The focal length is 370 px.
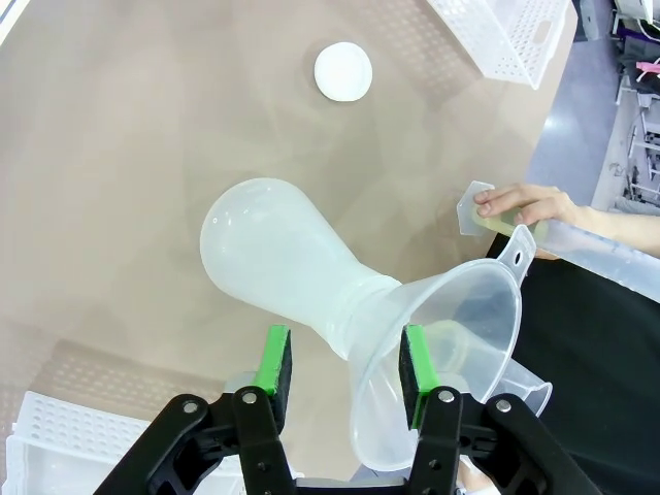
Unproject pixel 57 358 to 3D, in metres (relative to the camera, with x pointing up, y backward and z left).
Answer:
(-0.087, -0.246, 0.230)

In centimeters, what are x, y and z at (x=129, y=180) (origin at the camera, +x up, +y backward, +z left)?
(5.4, -24.6, 15.0)

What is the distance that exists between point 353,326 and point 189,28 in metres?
0.242

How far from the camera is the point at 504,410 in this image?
95 millimetres

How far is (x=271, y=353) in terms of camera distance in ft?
0.426

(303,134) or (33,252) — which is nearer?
(33,252)

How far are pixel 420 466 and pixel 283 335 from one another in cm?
7.7

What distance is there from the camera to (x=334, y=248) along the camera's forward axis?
0.215m

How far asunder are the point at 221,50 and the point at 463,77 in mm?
277

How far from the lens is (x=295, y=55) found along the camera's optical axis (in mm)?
281

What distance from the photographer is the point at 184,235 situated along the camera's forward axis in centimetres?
28.1

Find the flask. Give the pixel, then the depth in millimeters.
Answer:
[279,259], 220 millimeters

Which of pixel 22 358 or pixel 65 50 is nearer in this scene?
pixel 65 50

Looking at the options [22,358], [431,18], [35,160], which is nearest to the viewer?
[35,160]

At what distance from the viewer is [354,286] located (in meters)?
0.180

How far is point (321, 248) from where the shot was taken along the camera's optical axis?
21.1 centimetres

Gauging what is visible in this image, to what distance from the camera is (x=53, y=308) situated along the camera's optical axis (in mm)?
236

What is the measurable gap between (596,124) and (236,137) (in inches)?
136.73
